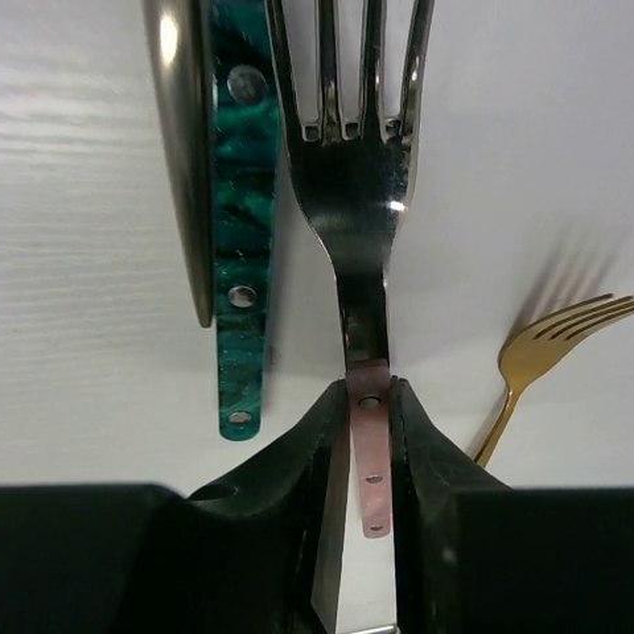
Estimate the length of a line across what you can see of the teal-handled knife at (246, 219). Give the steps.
Actual size ~ 1.2 cm
Opposite edges: (212, 220), (273, 219)
Size in the image = sqrt((273 - 212)**2 + (220 - 219)**2) = 61 px
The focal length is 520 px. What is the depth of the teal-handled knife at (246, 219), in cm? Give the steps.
Depth = focal length * actual size / size in the image = 520 * 1.2 / 61 = 10.2 cm
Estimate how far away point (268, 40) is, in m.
0.083
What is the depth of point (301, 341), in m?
0.145
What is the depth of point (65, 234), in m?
0.109
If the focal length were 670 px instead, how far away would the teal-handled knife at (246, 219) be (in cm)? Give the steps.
Depth = focal length * actual size / size in the image = 670 * 1.2 / 61 = 13.2 cm
